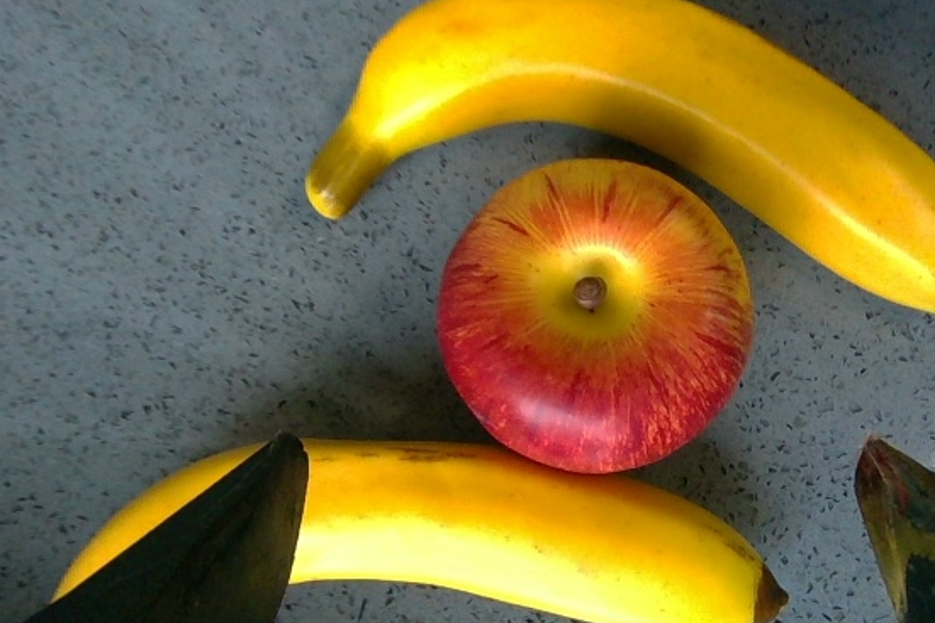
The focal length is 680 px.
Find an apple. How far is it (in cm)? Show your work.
Position in the image: (594, 296)
Edge pixels: (484, 205), (705, 426)
Size in pixels = √((705 − 484)² + (426 − 205)²) = 313 px
True size ≈ 6.9 cm
Distance from the camera = focal length × true size / size in pixels = 680 × 6.9 / 313 = 15.0 cm
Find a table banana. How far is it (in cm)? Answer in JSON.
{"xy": [618, 58], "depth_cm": 18.7}
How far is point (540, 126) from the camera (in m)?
0.22
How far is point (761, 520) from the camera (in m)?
0.19
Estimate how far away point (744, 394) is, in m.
0.20
